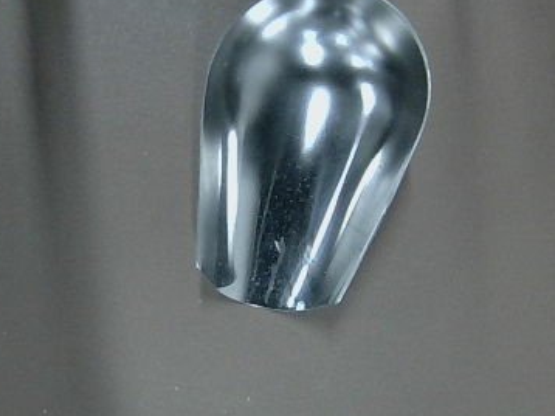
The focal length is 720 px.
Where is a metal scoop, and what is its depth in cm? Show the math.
Position in the image: (313, 143)
Edge pixels: (205, 92), (423, 125)
Size in pixels = sqrt((423 - 205)^2 + (125 - 92)^2) = 220 px
Actual size: about 9.5 cm
Depth = focal length * actual size / size in pixels = 720 * 9.5 / 220 = 31.1 cm
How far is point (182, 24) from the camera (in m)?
0.343
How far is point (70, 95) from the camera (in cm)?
34.6
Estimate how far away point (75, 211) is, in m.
0.349
